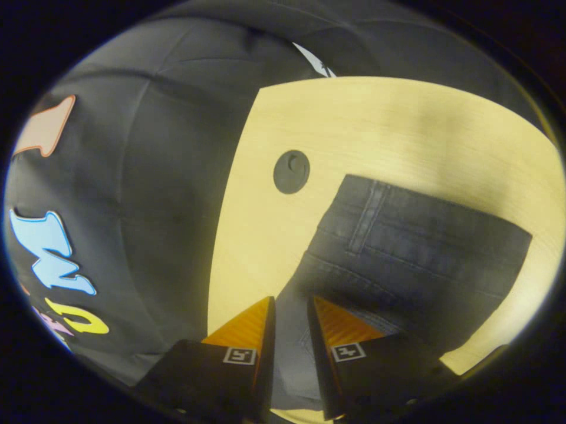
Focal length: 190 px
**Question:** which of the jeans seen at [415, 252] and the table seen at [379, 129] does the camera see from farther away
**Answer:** table

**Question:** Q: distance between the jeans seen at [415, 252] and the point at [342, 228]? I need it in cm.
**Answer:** 5.9

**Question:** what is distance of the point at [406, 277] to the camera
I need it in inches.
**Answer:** 3.9

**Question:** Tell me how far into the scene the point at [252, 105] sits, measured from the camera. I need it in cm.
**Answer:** 39.5

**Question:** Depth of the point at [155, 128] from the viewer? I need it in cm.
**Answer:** 29.8

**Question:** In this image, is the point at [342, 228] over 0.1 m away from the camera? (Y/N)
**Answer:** Y

